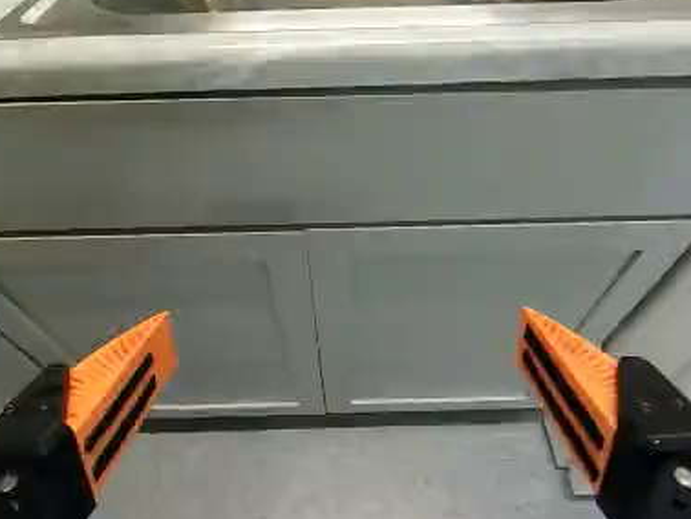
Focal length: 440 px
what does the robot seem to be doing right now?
it's facing the front of a counter with its gripper open and empty, but the exact task isn't clear.

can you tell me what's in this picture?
an open gripper with orange and black fingers is in front of gray cabinets under a metallic-looking countertop, with a gray floor below.

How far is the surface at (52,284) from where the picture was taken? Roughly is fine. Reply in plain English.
In this image, the depth of the surface at (52,284) is roughly 56 centimeters.

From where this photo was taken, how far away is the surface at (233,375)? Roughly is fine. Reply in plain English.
In camera coordinates, the surface at (233,375) has a depth of 82 centimeters.

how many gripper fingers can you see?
there are two gripper fingers in view.

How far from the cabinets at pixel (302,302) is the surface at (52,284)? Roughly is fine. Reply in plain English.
The distance from the surface at (52,284) to the cabinets at pixel (302,302) is 32 centimeters.

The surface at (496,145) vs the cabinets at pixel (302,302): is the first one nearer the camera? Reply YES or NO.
YES

